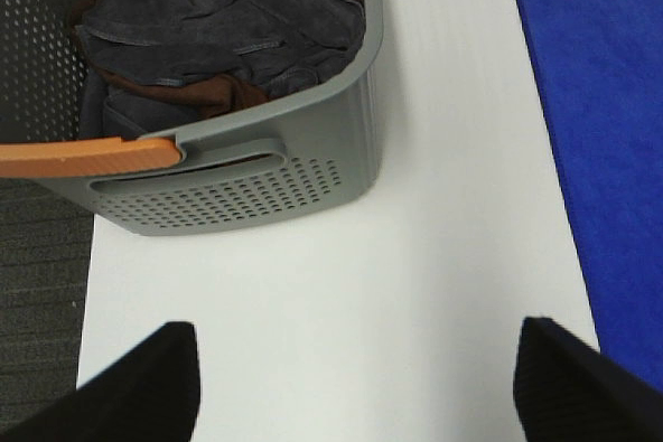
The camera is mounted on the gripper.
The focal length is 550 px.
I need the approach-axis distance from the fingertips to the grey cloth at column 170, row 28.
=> 0.404 meters
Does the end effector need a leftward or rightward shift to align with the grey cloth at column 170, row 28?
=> left
